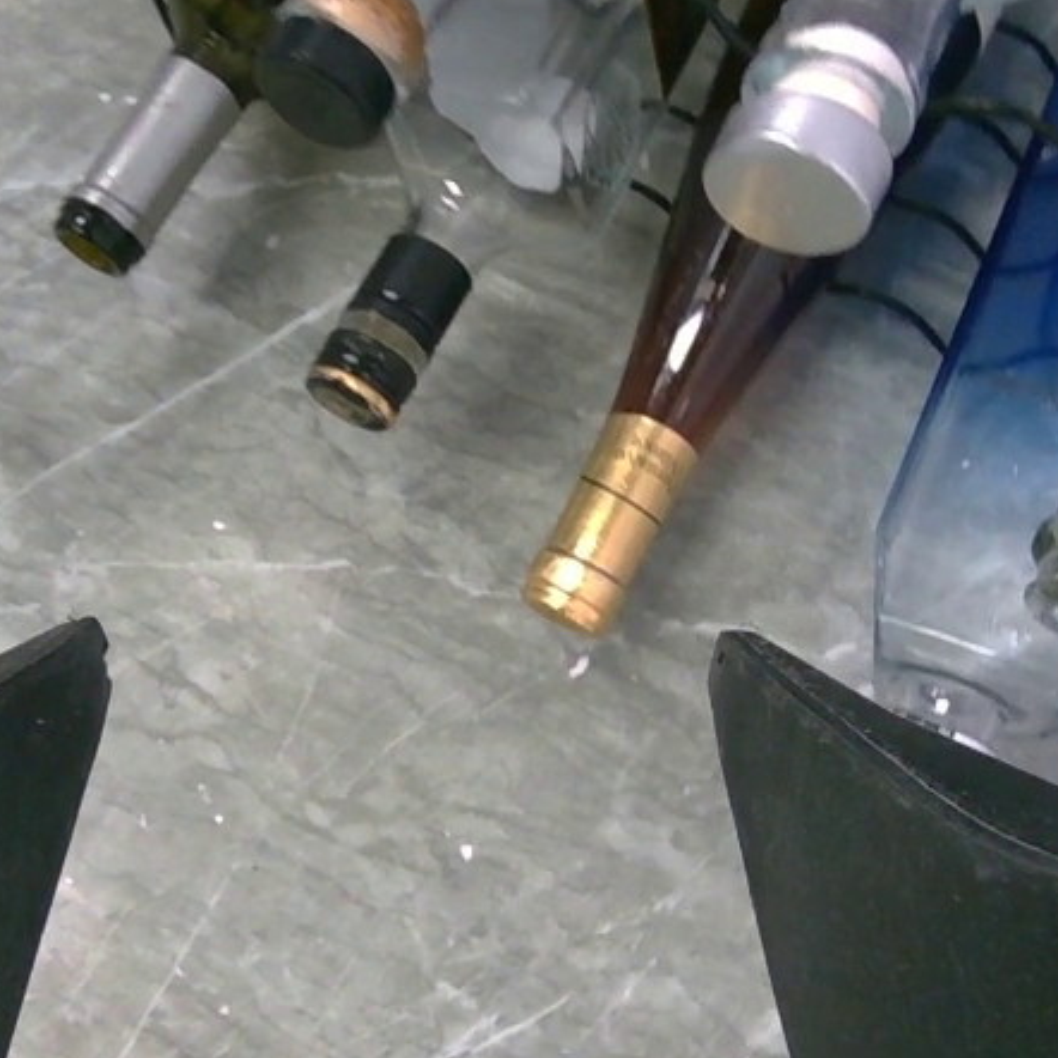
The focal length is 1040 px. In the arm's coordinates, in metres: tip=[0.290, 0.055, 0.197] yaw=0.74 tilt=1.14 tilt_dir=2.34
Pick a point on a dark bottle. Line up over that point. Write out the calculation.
Dark bottle: pixel (731, 288)
Spot straight below the gripper: (461, 737)
Error right in the picture ≈ 0.083 m
Error up in the picture ≈ 0.128 m
Picture right, in the arm's axes = (cos(yaw), sin(yaw)) = (cos(0.74), sin(0.74)) = (0.738, 0.674)
Picture up, in the arm's axes = (-sin(yaw), cos(yaw)) = (-0.674, 0.738)
Move = error right · picture right + error up · picture up = 0.083 · (0.738, 0.674) + 0.128 · (-0.674, 0.738) = (-0.025, 0.150) m
Target = tip + move = (0.290, 0.055) + (-0.025, 0.150) = (0.265, 0.205) m
Length of the move = √((-0.025)² + 0.150²) = 0.152 m
Lined up to begin with (within 0.02 m)? 0.152 ≥ 0.02, so no
